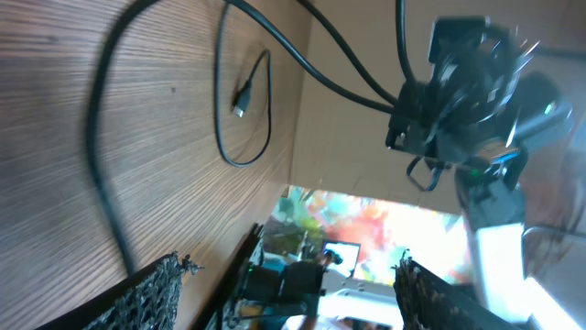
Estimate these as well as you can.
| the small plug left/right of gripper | left |
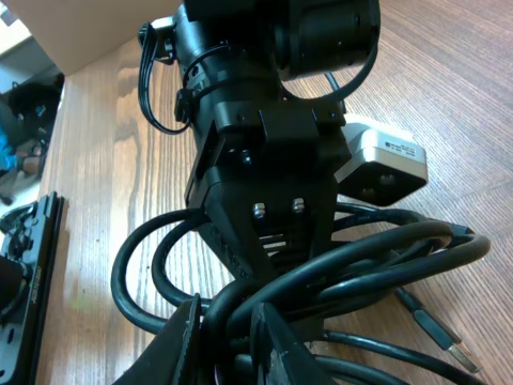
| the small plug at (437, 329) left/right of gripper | right |
